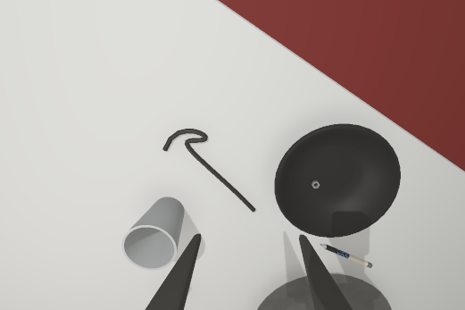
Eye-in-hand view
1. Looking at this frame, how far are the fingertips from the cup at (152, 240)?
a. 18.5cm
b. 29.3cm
b. 29.3cm
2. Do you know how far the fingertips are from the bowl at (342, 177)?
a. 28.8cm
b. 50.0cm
a. 28.8cm
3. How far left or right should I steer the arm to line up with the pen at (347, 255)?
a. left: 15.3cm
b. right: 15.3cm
b. right: 15.3cm
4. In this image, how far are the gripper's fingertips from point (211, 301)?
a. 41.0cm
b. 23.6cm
a. 41.0cm
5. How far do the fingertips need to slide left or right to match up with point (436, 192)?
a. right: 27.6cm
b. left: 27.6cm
a. right: 27.6cm
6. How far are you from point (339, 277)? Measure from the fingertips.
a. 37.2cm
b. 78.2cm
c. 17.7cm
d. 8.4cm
a. 37.2cm
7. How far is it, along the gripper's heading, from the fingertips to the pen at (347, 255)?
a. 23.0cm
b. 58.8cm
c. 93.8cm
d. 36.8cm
a. 23.0cm
